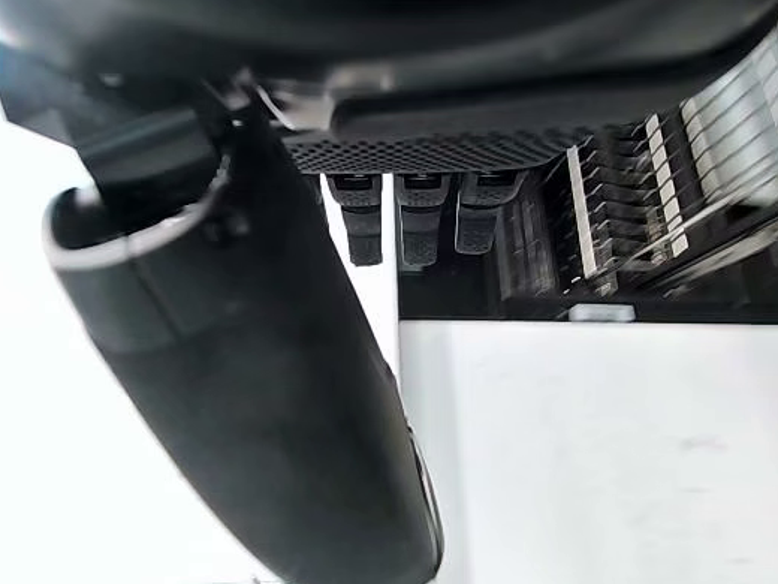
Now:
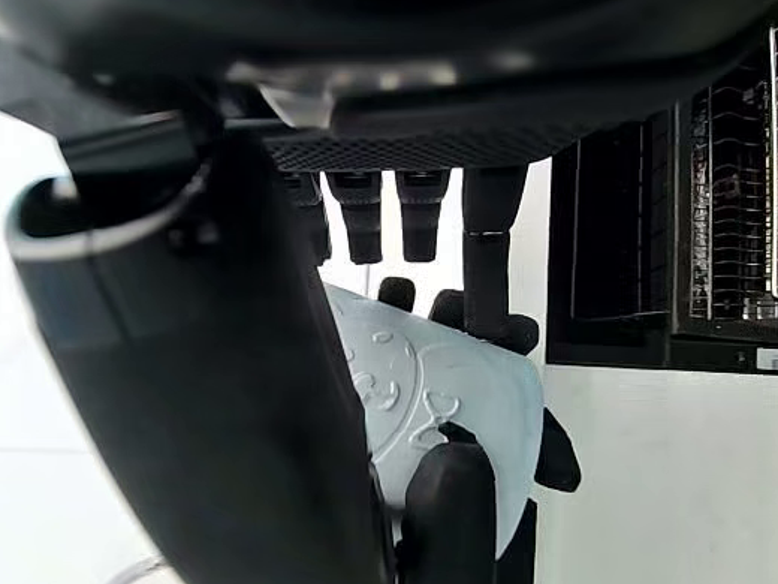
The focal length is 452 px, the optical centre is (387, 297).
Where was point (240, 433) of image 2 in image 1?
on the gripper
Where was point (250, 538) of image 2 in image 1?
on the gripper
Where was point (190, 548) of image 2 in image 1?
on the gripper
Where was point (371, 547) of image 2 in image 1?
on the gripper
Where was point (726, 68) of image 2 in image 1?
on the gripper
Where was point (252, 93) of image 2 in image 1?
on the gripper
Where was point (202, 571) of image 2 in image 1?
on the gripper
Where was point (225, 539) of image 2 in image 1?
on the gripper
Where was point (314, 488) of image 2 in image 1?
on the gripper
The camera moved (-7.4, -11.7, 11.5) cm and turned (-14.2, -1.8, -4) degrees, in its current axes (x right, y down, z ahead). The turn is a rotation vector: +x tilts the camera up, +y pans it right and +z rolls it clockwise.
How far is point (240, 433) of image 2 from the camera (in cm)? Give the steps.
In image 1: it moves with the camera, so can't triangulate
Depth ≈ 5.7 cm
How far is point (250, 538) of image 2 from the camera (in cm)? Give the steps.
In image 1: it moves with the camera, so can't triangulate
Depth ≈ 6.7 cm
